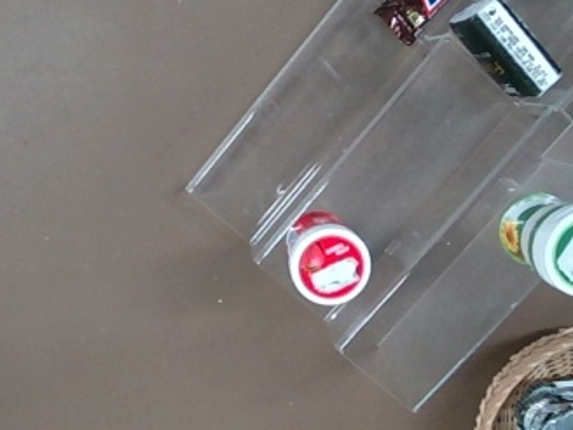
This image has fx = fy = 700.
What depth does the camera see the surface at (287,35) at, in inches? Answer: I'd estimate 23.4 in.
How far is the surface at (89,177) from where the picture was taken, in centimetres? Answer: That's 60.8 cm.
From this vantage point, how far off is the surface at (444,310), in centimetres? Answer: It's roughly 62.2 cm from the lens.
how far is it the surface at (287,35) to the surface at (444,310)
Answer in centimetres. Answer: About 27.6 cm.
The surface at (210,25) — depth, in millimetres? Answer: I'd say 590 mm.
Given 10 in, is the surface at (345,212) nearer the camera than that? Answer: No.
